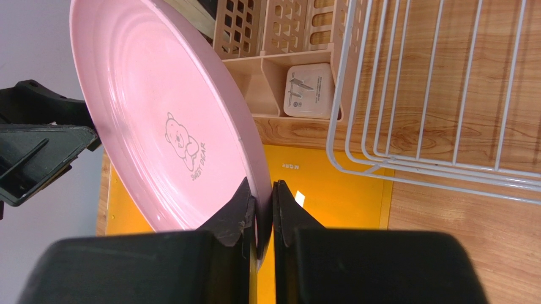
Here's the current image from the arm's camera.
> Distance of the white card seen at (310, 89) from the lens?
Maybe 29.2 centimetres.
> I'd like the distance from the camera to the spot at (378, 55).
The camera is 30.9 centimetres from the spot at (378, 55).
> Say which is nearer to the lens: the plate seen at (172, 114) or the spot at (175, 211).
Looks like the plate seen at (172, 114).
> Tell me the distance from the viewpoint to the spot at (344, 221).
33.0 centimetres or so.
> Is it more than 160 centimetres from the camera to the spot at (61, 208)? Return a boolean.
false
